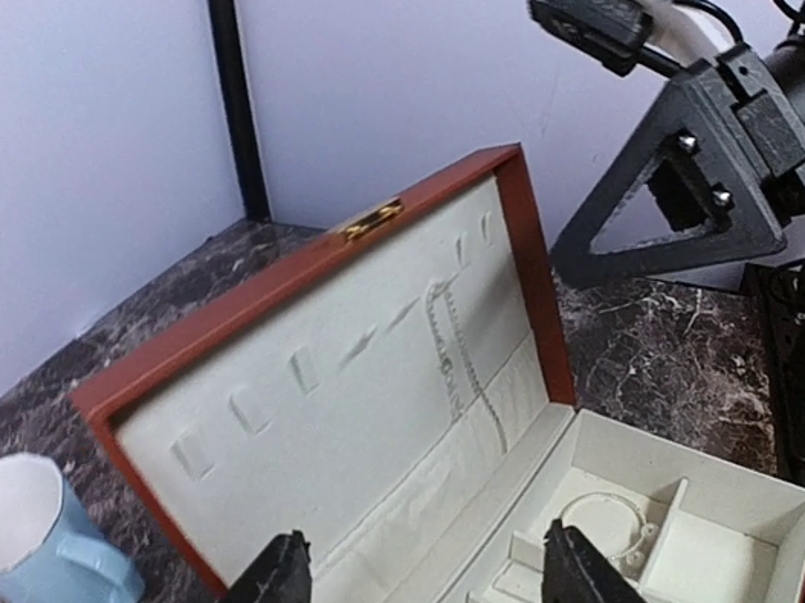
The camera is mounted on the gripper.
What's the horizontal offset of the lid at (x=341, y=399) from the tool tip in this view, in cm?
3.2cm left

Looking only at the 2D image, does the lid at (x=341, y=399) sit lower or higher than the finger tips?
higher

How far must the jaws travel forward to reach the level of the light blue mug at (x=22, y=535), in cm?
roughly 7.6cm

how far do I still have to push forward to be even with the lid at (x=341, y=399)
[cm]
roughly 10.1cm

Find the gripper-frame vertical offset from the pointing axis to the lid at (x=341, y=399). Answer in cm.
3.7cm down

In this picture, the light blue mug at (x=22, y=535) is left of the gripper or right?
left

